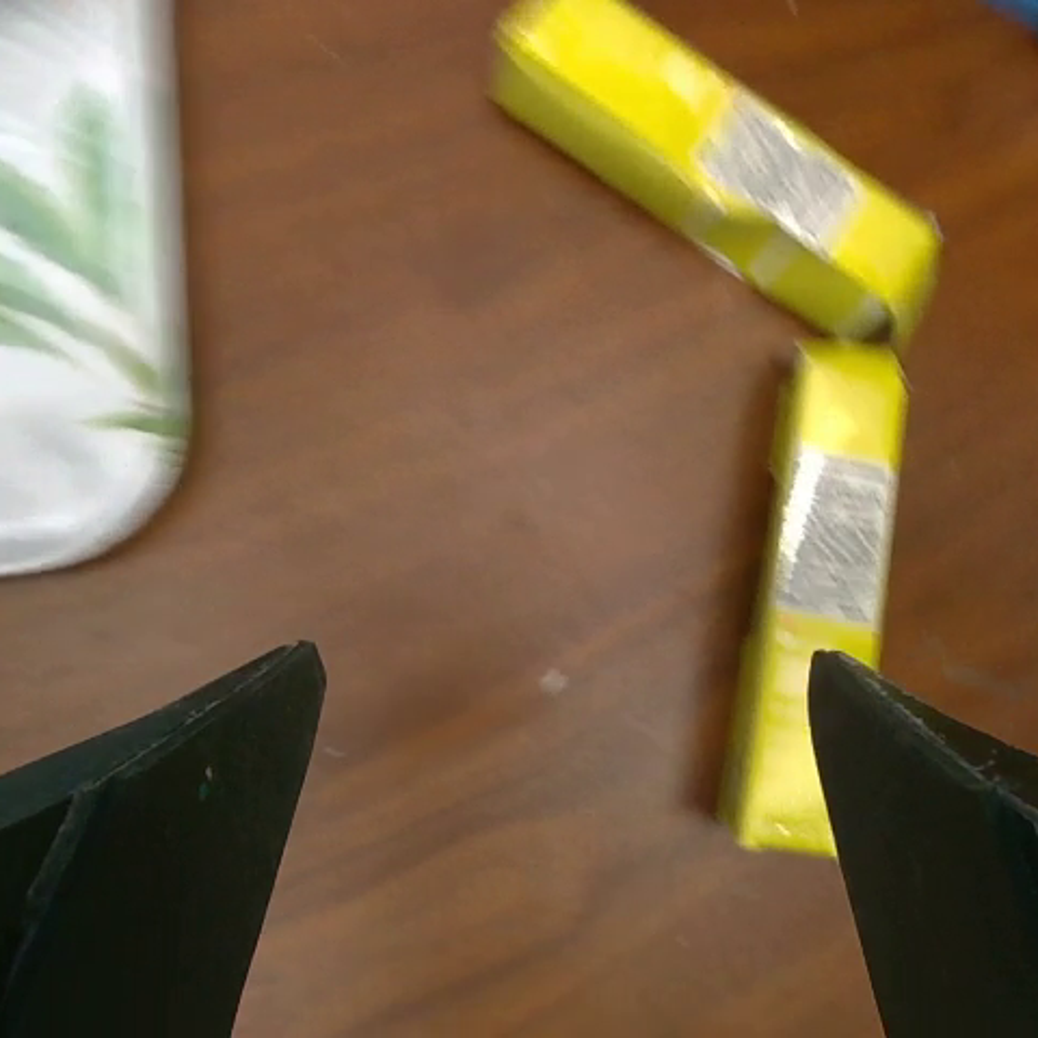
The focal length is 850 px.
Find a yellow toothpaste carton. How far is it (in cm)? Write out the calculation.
Position in the image: (591, 74)
Edge pixels: (671, 225), (761, 98)
Size in pixels = √((761 − 671)² + (225 − 98)²) = 156 px
True size ≈ 5.1 cm
Distance from the camera = focal length × true size / size in pixels = 850 × 5.1 / 156 = 27.8 cm
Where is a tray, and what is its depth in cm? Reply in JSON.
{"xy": [44, 344], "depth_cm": 25.7}
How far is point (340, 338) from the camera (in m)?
0.282
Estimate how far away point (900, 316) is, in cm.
30.0
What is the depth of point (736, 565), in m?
0.304
